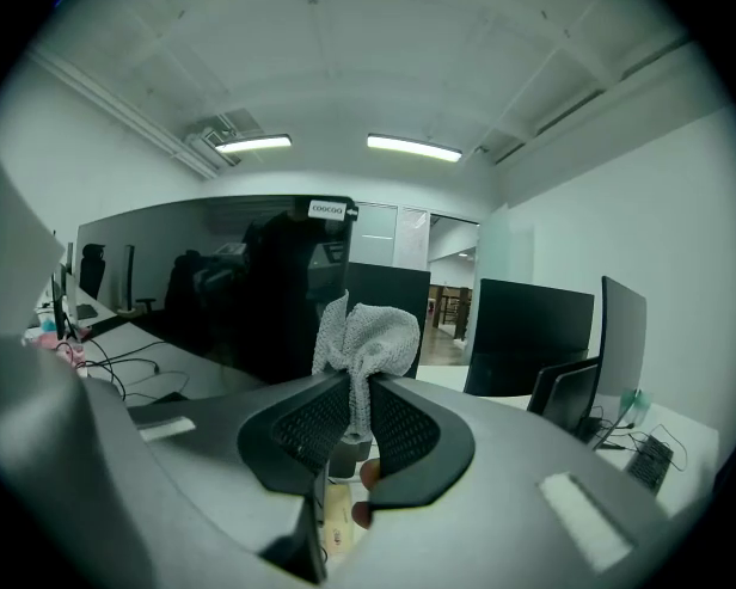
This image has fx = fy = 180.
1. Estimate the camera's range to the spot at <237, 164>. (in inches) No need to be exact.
About 93 in.
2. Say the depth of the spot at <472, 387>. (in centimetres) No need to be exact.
About 48 cm.
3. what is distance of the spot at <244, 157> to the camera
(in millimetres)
About 2355 mm.
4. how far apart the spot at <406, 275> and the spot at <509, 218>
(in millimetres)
About 2356 mm.
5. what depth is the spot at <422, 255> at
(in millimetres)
About 2604 mm.
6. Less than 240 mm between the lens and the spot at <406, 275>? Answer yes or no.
No.
